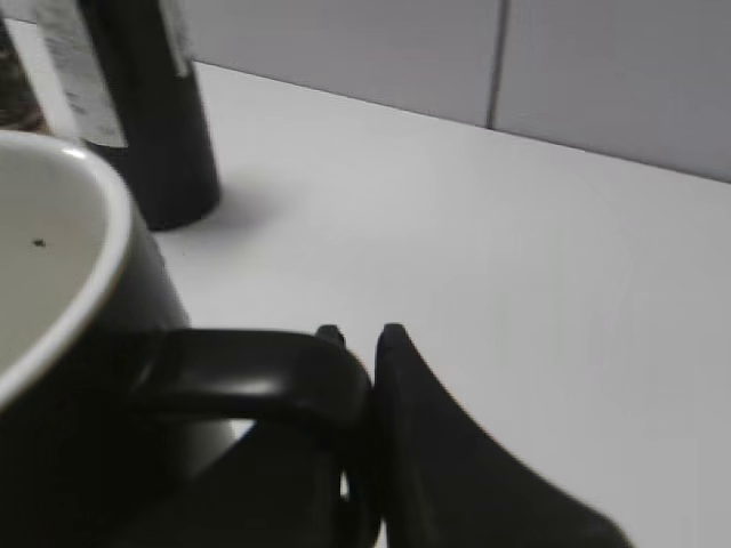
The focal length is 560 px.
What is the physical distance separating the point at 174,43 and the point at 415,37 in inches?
6.83

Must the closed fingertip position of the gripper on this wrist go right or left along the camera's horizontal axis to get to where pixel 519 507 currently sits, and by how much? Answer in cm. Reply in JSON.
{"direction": "right", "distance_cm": 1.8}

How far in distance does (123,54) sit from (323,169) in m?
0.123

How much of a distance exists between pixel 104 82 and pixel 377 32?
19.7 centimetres

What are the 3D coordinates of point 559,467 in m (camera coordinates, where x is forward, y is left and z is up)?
(0.181, -0.061, -0.069)

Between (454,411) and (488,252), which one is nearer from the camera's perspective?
(454,411)

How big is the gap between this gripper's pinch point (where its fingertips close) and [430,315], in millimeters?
114

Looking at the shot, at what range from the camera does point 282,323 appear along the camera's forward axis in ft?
0.756

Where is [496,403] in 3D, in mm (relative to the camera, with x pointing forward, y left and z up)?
(199, -45, -53)

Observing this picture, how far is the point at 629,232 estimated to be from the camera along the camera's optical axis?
26.9 centimetres

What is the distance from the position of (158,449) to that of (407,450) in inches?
1.40

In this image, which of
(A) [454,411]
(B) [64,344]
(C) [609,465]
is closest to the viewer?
(B) [64,344]

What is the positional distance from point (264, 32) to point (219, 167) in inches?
5.67

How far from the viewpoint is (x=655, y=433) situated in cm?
18.9

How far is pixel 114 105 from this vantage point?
0.770ft

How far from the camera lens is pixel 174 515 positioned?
61 millimetres

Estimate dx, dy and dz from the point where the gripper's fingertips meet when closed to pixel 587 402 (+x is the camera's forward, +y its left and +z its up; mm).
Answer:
(78, -79, -27)

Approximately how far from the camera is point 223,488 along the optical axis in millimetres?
66

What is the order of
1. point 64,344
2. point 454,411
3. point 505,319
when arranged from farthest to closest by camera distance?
point 505,319 → point 454,411 → point 64,344

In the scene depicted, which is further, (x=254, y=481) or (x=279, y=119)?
(x=279, y=119)

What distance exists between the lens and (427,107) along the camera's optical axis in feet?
1.261

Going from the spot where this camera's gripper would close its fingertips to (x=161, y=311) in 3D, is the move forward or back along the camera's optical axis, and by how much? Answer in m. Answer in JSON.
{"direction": "back", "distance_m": 0.039}

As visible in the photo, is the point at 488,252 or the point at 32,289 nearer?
the point at 32,289

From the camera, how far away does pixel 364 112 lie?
37.4cm

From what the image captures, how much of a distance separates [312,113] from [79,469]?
0.331 meters

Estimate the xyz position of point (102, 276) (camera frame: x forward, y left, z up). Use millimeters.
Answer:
(69, 33, -3)

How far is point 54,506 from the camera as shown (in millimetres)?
62
